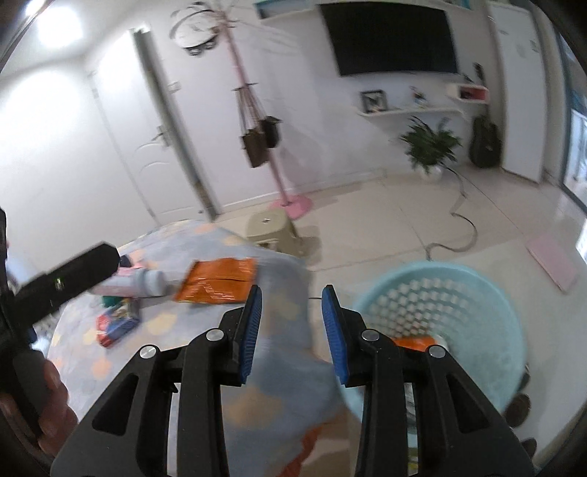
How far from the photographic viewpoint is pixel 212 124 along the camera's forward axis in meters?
1.530

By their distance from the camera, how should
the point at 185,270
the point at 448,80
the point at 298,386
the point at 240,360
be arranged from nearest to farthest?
the point at 240,360 → the point at 298,386 → the point at 185,270 → the point at 448,80

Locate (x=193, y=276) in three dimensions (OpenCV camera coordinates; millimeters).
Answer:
(-140, 52, 295)

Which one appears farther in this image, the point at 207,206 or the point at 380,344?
the point at 207,206

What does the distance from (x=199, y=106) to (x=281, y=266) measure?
1704 mm

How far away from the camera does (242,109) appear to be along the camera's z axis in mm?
1278

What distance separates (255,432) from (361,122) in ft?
5.958

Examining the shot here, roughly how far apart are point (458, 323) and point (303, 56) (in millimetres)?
1709

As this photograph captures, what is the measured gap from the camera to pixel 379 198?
156.1 centimetres

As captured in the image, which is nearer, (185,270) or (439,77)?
(185,270)

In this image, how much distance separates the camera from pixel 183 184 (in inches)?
69.58

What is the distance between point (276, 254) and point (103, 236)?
214.4 cm

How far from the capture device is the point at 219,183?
6.154ft

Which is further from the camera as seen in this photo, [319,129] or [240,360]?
[319,129]

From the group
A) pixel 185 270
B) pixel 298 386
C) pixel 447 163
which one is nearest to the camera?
pixel 298 386

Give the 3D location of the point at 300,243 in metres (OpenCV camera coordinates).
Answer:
(0.042, 0.023, 1.381)

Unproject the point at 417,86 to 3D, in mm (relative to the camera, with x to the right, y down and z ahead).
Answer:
(961, -1186, 1258)

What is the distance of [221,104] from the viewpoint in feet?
4.686

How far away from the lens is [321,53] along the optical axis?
118.2 cm

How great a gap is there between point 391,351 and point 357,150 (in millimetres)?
1822

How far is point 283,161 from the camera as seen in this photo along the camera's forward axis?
5.734ft

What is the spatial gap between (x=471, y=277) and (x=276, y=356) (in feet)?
0.950

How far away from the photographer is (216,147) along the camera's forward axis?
1.659 metres
